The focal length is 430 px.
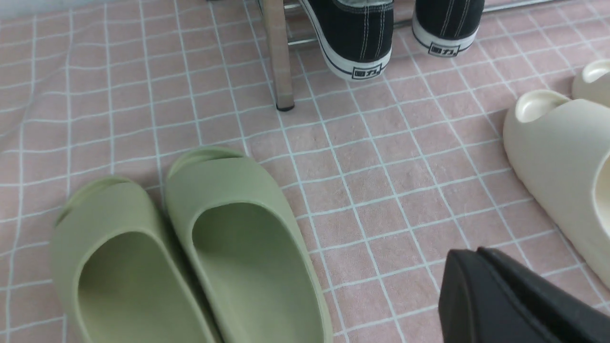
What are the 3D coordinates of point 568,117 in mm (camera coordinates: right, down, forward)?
(257, -58, 425)

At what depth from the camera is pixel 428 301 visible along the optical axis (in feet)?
1.305

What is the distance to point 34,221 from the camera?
0.444 metres

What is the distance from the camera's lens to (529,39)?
1.913 feet

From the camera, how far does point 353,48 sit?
0.412 meters

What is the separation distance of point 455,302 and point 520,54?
21.94 inches

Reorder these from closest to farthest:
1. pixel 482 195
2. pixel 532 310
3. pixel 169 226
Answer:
pixel 532 310, pixel 169 226, pixel 482 195

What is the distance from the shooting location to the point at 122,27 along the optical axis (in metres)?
0.598

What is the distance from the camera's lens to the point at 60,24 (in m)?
0.602

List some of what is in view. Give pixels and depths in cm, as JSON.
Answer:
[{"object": "rack post", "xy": [279, 56], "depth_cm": 44.7}]

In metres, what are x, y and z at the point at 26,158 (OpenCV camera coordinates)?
(-0.311, -0.021, 0.479)

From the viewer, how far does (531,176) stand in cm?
44.2

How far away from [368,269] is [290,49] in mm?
314

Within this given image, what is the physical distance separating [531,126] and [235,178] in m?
0.310

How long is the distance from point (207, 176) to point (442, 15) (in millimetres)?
278

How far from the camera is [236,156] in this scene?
0.458m

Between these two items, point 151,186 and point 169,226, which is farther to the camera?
point 151,186

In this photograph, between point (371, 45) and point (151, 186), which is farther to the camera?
point (151, 186)
